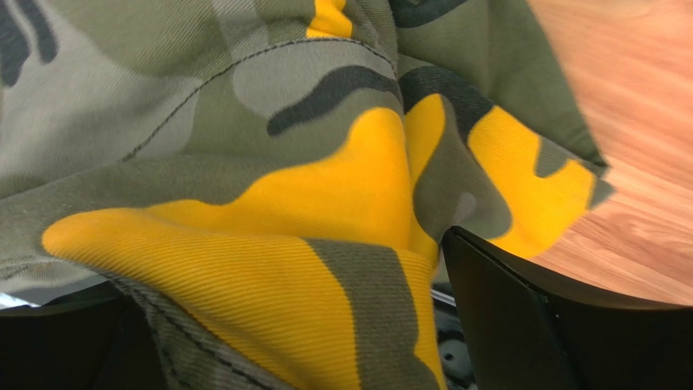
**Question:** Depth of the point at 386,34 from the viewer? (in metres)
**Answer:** 0.127

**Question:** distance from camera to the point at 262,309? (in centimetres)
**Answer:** 6.9

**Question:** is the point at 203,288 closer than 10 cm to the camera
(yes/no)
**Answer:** yes

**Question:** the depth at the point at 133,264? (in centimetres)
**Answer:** 7.1

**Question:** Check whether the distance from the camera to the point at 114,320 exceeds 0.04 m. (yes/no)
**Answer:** yes

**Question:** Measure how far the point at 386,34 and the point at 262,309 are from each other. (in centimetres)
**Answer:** 10.5

